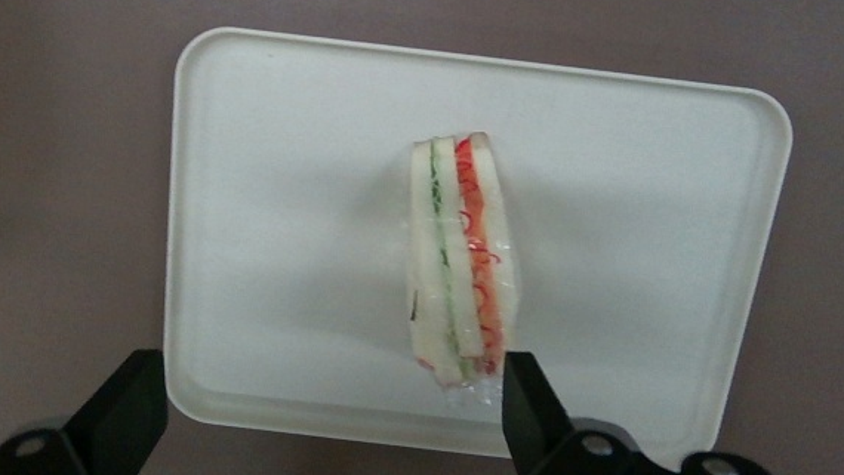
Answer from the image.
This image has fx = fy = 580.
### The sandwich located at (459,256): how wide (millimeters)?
63 millimeters

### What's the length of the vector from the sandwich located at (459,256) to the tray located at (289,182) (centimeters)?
12.0 centimeters

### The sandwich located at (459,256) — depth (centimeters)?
32.5 centimeters

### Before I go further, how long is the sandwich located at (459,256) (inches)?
5.7 inches

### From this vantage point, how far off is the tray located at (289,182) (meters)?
0.370 meters

